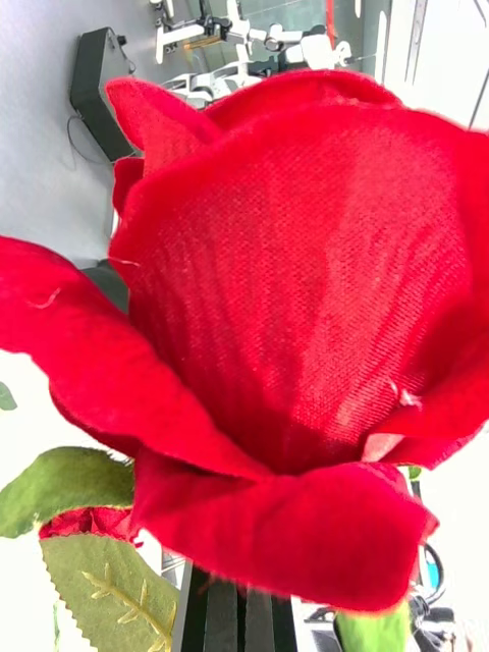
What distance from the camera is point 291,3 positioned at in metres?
3.833

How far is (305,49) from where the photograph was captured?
1.967 metres

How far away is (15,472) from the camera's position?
0.510m

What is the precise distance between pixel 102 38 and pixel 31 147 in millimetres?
981

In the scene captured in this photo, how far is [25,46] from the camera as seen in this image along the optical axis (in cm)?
177.9

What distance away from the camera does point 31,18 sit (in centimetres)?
183.8

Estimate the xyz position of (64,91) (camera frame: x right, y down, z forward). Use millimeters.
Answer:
(-919, -1218, 2045)

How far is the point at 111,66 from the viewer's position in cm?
227.1

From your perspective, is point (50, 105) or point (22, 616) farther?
point (50, 105)

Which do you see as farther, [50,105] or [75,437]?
[50,105]

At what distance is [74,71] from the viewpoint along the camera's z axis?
7.048 feet

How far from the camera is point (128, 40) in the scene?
2883mm

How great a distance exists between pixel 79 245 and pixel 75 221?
120mm

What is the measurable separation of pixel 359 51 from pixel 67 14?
2.380 metres

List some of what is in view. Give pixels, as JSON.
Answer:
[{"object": "raised rose", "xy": [295, 326]}]

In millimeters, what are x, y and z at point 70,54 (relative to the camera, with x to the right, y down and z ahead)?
(-927, -1473, 2137)

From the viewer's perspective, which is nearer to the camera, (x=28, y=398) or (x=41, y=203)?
(x=28, y=398)

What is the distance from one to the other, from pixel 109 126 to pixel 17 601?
232.8 centimetres
